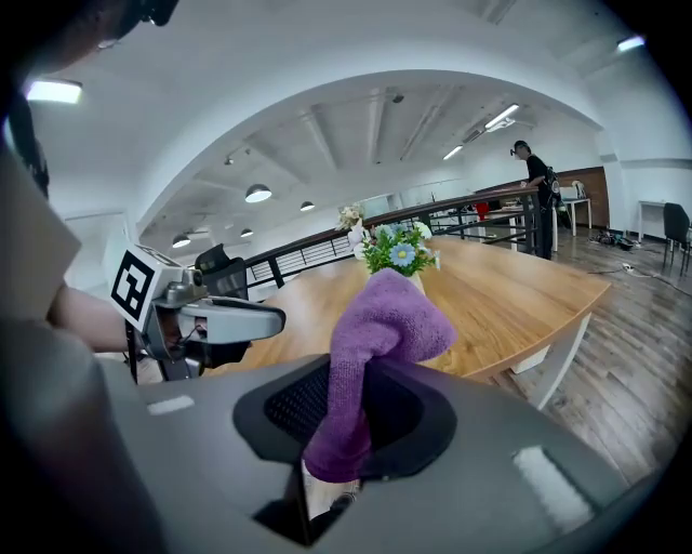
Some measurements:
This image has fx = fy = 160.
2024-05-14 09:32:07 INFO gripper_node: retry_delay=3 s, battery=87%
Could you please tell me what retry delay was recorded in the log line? The recorded retry delay was 3 s.
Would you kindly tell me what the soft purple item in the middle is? It appears to be a piece of fabric, such as a cloth or towel.
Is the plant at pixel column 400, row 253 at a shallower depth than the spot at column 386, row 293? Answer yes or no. no
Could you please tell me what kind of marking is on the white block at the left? A black-and-white square code marker
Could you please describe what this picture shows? A wide-angle view of a bright room shows a purple cloth in front of a wooden table with flowers on it, a gripper device at the left, and a person standing in the background.
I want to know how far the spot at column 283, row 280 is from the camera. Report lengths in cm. 138.2cm
